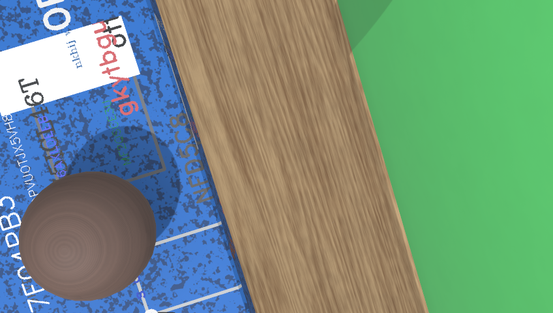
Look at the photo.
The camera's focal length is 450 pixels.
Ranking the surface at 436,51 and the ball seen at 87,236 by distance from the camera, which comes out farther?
the surface at 436,51
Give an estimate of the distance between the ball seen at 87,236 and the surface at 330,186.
900 mm
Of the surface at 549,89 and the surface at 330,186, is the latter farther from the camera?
yes
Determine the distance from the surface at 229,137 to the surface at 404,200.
425 mm
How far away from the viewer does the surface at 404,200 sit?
1013 mm
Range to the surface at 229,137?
1062 mm
